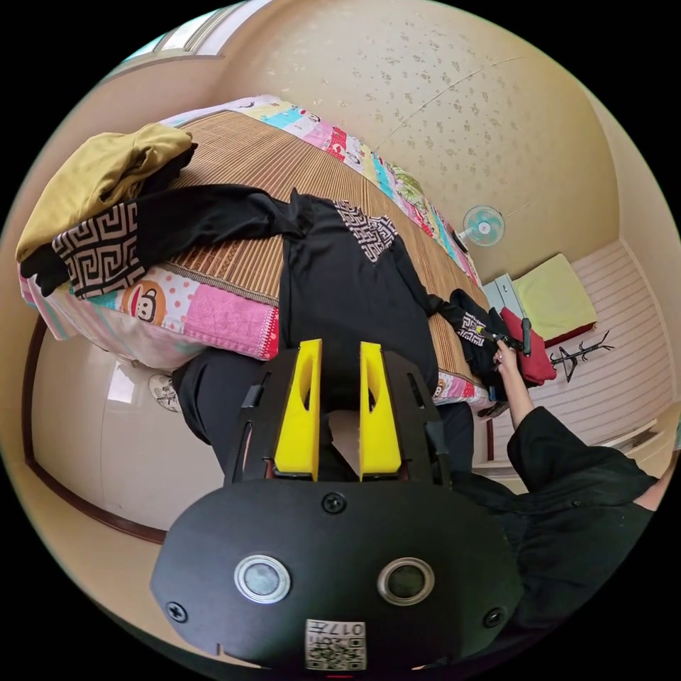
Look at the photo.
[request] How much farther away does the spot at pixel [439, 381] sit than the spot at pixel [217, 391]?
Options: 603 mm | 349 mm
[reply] 349 mm
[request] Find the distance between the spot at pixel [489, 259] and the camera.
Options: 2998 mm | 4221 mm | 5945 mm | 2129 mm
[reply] 2129 mm
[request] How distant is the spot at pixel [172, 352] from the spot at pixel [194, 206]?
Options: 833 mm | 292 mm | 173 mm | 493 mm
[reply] 292 mm
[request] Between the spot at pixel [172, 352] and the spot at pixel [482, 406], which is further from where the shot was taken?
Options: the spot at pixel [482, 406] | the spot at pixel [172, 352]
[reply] the spot at pixel [482, 406]
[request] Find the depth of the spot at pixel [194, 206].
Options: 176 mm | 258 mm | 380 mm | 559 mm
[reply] 258 mm
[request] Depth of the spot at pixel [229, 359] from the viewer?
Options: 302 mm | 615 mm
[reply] 302 mm
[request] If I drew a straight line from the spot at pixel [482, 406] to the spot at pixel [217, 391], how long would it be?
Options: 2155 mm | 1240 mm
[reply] 1240 mm
